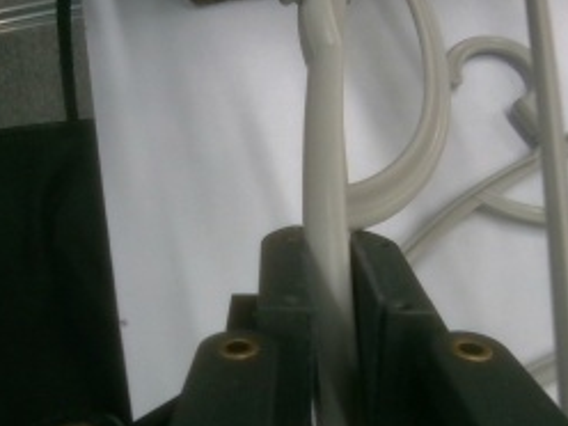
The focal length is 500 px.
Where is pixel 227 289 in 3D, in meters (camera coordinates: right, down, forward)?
(-0.027, 0.037, 0.239)

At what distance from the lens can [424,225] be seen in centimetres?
25.7

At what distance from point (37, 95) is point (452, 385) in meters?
1.331

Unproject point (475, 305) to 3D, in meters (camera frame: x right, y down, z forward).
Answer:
(0.092, 0.045, 0.237)

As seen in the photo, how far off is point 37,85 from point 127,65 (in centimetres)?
105.7

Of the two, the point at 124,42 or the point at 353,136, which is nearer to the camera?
the point at 353,136

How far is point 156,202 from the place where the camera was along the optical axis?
263mm

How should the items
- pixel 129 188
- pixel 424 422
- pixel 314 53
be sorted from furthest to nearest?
1. pixel 129 188
2. pixel 314 53
3. pixel 424 422

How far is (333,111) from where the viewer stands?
0.106 meters

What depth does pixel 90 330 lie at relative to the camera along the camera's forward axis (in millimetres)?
306

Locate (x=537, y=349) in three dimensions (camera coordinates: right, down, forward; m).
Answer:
(0.117, 0.063, 0.228)

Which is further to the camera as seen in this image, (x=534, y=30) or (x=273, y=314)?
(x=534, y=30)

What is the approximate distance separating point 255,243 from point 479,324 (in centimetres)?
11.4

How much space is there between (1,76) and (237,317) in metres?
1.374

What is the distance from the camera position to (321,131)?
0.104 m

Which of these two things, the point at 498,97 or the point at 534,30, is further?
the point at 534,30

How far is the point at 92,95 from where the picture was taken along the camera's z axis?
0.298 metres

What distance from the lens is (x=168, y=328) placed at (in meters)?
0.229

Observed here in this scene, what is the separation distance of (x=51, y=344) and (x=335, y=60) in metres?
0.270

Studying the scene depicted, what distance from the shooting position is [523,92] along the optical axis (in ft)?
0.999

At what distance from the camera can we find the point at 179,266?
0.245 metres

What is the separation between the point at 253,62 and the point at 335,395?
261 millimetres

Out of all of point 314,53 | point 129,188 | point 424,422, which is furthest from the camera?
point 129,188
